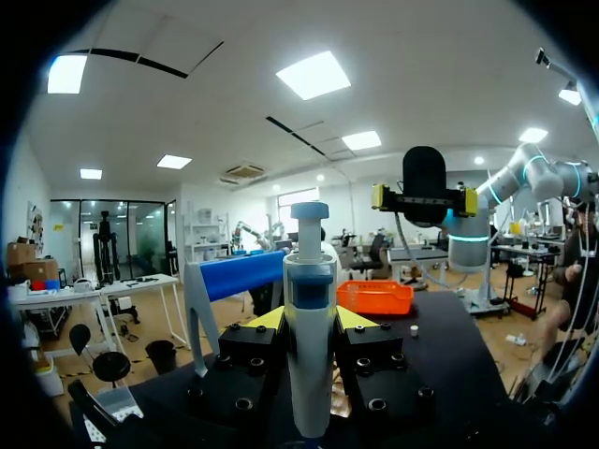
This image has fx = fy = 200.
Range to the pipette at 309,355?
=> It's about 8.6 cm away.
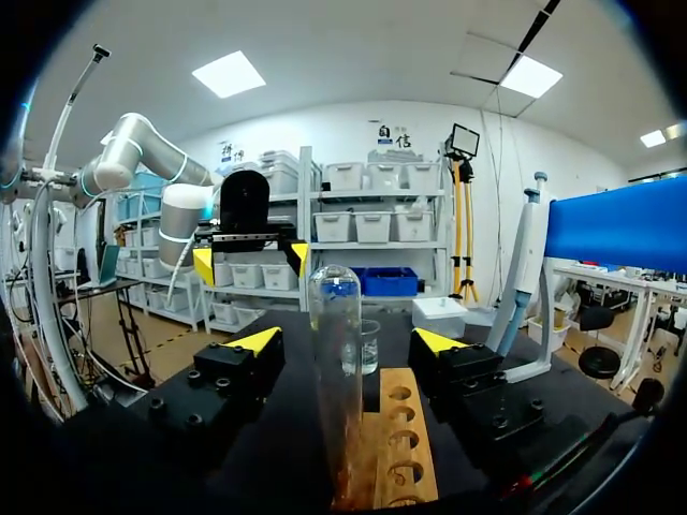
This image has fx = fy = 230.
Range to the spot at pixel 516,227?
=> It's about 209.6 cm away.
